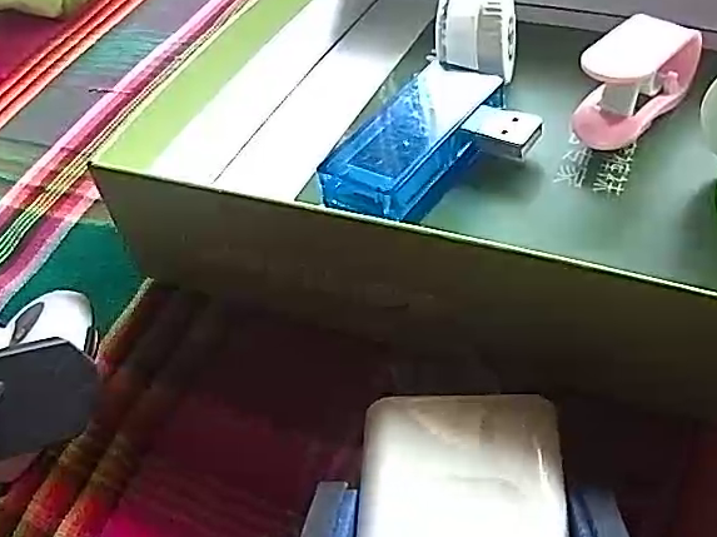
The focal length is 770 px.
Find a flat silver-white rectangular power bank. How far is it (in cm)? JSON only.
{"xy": [462, 526], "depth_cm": 10.7}
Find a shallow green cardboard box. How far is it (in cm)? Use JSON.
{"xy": [582, 326], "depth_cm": 12.7}
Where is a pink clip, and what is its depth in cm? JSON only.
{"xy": [635, 79], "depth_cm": 16.8}
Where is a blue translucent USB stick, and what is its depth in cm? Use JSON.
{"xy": [414, 148], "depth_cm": 17.2}
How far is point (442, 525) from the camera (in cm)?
10.7
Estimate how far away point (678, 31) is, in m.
0.185
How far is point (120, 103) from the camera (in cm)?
23.3
